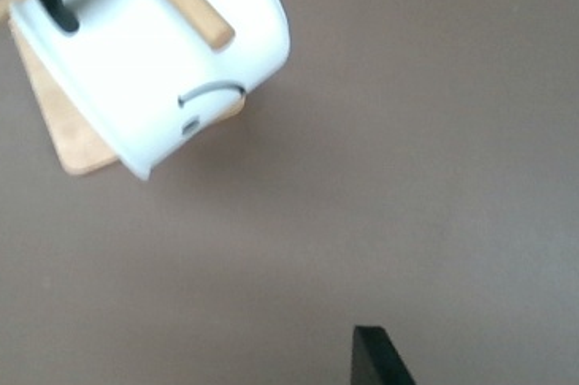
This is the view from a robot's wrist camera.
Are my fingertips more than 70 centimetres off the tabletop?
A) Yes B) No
B)
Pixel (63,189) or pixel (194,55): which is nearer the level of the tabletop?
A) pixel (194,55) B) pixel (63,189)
B)
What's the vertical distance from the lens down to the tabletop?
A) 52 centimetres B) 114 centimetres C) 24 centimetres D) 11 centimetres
A)
